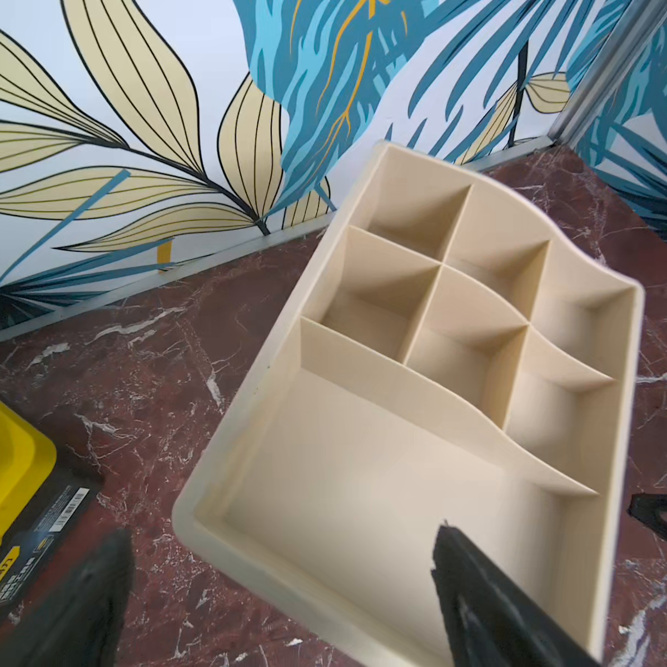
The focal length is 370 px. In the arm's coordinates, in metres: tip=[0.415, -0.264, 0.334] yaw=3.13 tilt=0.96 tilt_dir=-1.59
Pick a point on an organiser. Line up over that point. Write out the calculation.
Organiser: pixel (356, 462)
Where the gripper would land: (278, 544)
Error right in the image ≈ 0.037 m
Error up in the image ≈ 0.032 m
Image right, in the arm's axes = (cos(yaw), sin(yaw)) = (cos(3.13), sin(3.13)) = (-1.000, 0.012)
Image up, in the arm's axes = (-sin(yaw), cos(yaw)) = (-0.012, -1.000)
Move = error right * image right + error up * image up = 0.037 * (-1.000, 0.012) + 0.032 * (-0.012, -1.000) = (-0.037, -0.032) m
Goal = tip + move = (0.415, -0.264) + (-0.037, -0.032) = (0.378, -0.296) m
Distance to move = sqrt((-0.037)^2 + (-0.032)^2) = 0.049 m
Lined up to begin with (within 0.02 m)? 0.049 >= 0.02, so no
